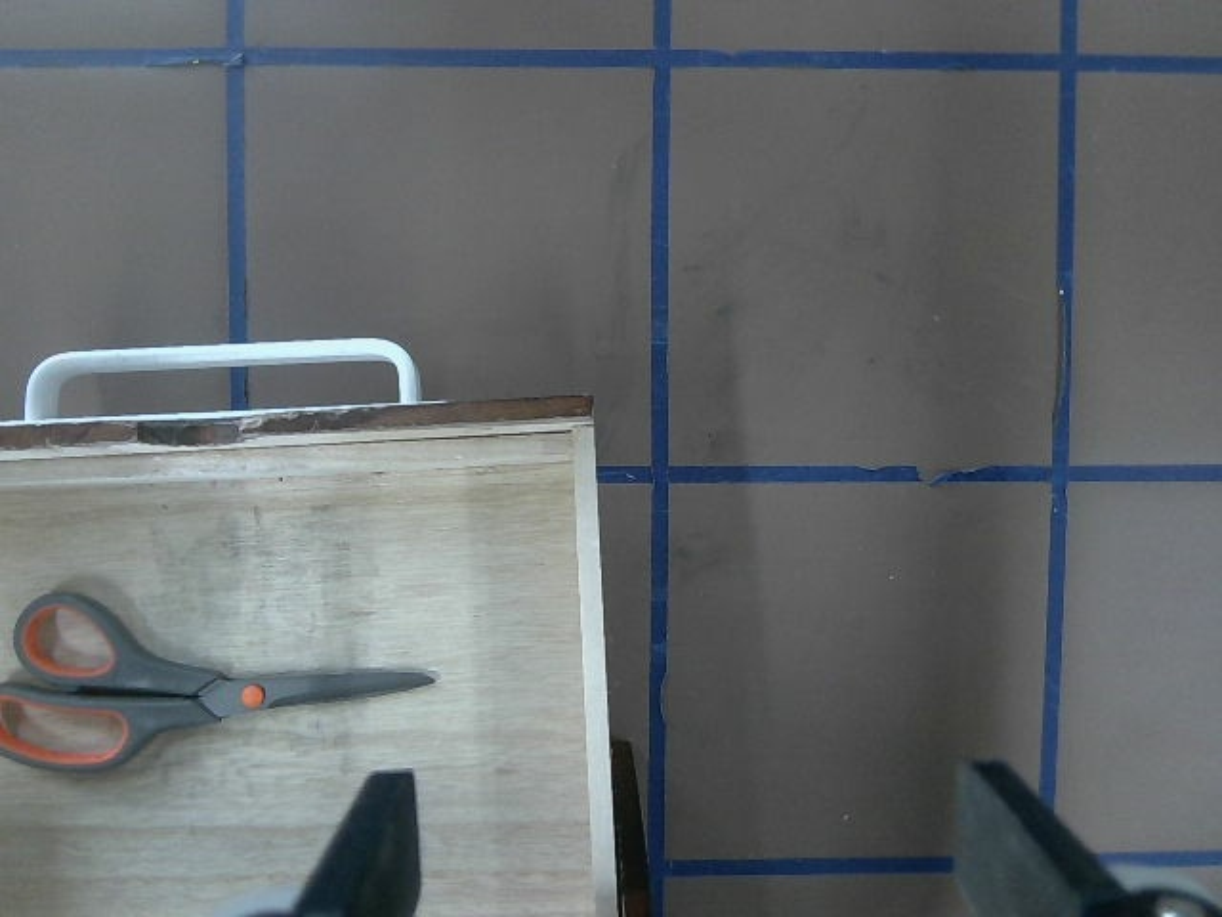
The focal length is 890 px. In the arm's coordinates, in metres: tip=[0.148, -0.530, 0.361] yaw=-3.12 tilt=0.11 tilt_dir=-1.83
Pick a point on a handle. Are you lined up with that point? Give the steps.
Handle: at (69, 639)
Where the gripper would land: (623, 560)
Error right in the image ≈ -0.253 m
Error up in the image ≈ -0.018 m
Image right, in the arm's axes = (cos(yaw), sin(yaw)) = (cos(-3.12), sin(-3.12)) = (-1.000, -0.022)
Image up, in the arm's axes = (-sin(yaw), cos(yaw)) = (0.022, -1.000)
Move = error right * image right + error up * image up = -0.253 * (-1.000, -0.022) + (-0.018) * (0.022, -1.000) = (0.253, 0.024) m
Goal = tip + move = (0.148, -0.530) + (0.253, 0.024) = (0.401, -0.506) m
Distance to move = sqrt(0.253^2 + 0.024^2) = 0.254 m
Lined up (within 0.02 m)? 0.254 >= 0.02, so no
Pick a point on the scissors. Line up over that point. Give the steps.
Scissors: at (121, 696)
Where the gripper would land: (623, 560)
Error right in the image ≈ -0.228 m
Error up in the image ≈ -0.043 m
Image right, in the arm's axes = (cos(yaw), sin(yaw)) = (cos(-3.12), sin(-3.12)) = (-1.000, -0.022)
Image up, in the arm's axes = (-sin(yaw), cos(yaw)) = (0.022, -1.000)
Move = error right * image right + error up * image up = -0.228 * (-1.000, -0.022) + (-0.043) * (0.022, -1.000) = (0.227, 0.048) m
Goal = tip + move = (0.148, -0.530) + (0.227, 0.048) = (0.375, -0.482) m
Distance to move = sqrt(0.227^2 + 0.048^2) = 0.232 m
Already lined up (within 0.02 m)? 0.232 >= 0.02, so no
